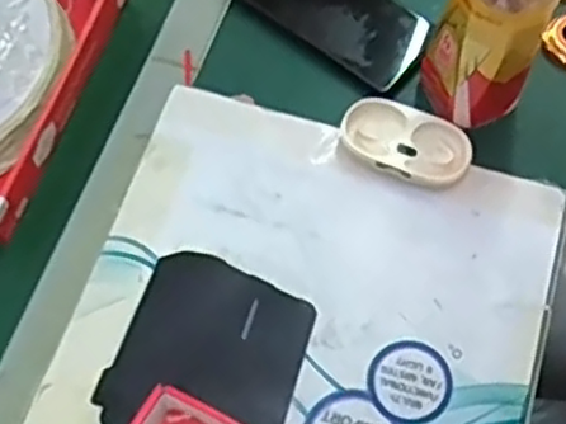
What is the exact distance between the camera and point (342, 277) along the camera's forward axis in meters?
0.60

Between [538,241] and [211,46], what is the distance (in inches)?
11.50

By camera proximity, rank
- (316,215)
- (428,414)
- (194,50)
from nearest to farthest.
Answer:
(428,414) → (316,215) → (194,50)

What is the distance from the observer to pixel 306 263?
1.979 feet

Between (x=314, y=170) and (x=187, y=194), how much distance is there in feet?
0.30

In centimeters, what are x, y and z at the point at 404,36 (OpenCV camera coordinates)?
(9.5, -13.8, 67.0)

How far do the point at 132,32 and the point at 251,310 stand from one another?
26.2 cm

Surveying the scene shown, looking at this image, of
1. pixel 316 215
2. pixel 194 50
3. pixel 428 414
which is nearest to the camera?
pixel 428 414

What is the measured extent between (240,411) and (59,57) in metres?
0.29

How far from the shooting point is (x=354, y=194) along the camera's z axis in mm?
620

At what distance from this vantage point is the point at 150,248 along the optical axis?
2.004ft

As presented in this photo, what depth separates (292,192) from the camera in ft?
2.04

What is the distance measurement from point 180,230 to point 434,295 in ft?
0.60

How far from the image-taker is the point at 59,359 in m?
0.58

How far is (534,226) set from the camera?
60.6 centimetres

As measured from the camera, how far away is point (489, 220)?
1.999 feet

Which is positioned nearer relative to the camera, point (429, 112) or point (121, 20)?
point (429, 112)

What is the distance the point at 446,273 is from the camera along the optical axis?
598mm

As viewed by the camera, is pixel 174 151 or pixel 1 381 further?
pixel 174 151

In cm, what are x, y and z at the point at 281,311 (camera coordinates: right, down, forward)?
(-0.1, 6.8, 58.9)

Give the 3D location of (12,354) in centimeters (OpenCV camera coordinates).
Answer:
(-17.9, 9.5, 58.3)

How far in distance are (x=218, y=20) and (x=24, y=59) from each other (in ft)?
0.51
